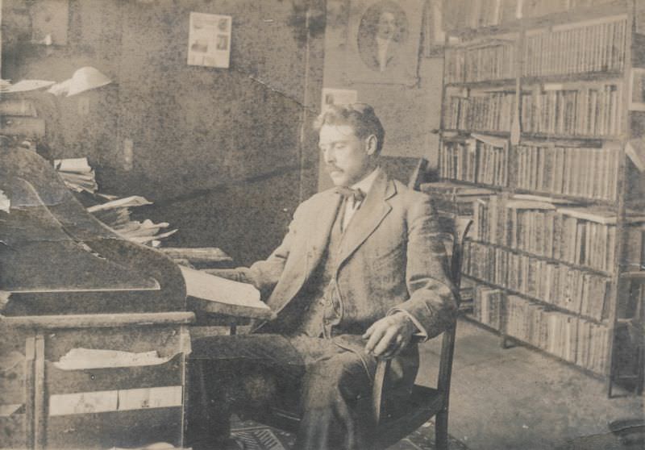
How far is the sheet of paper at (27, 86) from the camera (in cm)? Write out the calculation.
Opposite edges: (0, 86), (55, 83)
Physical size ≈ 13.0 cm
Size in pixels = √((55 − 0)² + (86 − 83)²) = 55 px
Focal length ≈ 650 px
Depth = focal length × physical size / size in pixels = 650 × 13.0 / 55 = 153.6 cm
